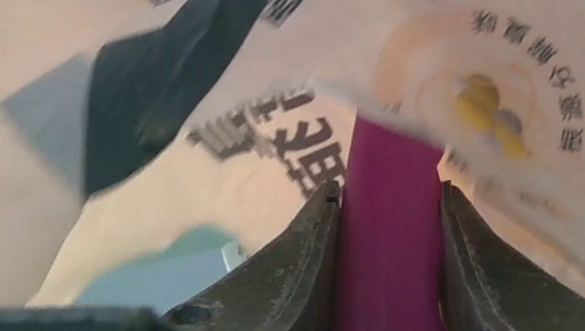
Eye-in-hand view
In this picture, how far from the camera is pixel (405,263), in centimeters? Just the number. 10.9
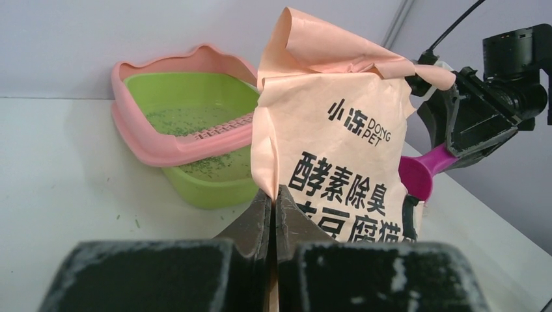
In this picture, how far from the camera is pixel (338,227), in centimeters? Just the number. 17.4
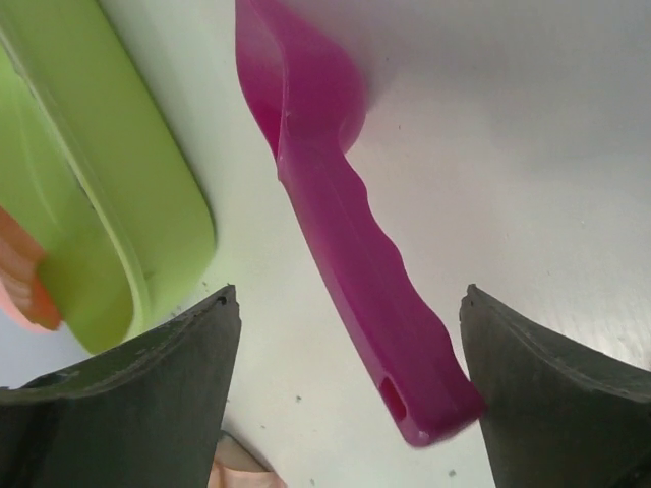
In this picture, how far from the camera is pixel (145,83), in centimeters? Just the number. 33.2
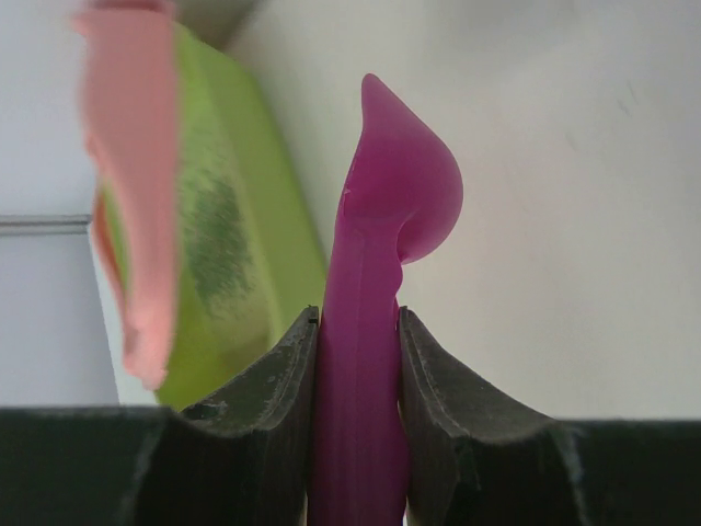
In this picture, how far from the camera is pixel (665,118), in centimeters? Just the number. 22.8
